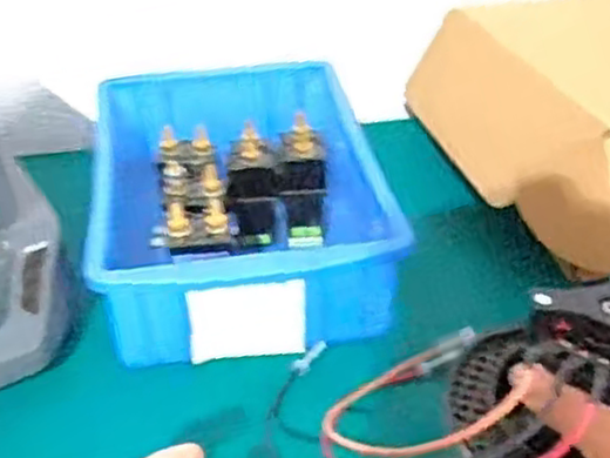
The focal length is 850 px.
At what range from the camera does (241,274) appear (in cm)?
47.0

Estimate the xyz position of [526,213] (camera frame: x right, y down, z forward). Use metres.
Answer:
(0.134, -0.010, 0.519)

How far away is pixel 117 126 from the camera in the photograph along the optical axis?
606 millimetres

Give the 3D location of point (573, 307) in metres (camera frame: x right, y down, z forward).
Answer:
(0.114, 0.033, 0.366)

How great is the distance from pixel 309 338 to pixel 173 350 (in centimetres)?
7.9

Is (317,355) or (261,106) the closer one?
(317,355)

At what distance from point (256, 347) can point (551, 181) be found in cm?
19.9

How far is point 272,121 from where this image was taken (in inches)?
25.19

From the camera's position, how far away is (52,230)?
480mm

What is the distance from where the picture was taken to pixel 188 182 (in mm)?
509

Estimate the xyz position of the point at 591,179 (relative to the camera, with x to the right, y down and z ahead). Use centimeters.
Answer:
(16.4, -2.9, 49.2)

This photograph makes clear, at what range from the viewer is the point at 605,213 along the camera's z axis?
49.0cm

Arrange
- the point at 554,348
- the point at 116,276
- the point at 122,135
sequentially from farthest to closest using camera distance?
the point at 122,135, the point at 116,276, the point at 554,348

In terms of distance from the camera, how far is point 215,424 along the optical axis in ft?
1.50

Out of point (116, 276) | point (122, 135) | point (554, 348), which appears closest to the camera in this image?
point (554, 348)

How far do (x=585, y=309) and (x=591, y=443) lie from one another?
5.7 centimetres

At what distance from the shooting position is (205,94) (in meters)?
0.63

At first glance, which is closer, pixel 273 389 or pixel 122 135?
pixel 273 389

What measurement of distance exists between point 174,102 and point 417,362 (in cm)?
27.6

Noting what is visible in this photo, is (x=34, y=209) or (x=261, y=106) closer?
(x=34, y=209)

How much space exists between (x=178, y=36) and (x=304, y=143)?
0.49 meters

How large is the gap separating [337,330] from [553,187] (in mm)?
153

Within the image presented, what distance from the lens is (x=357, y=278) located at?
485mm
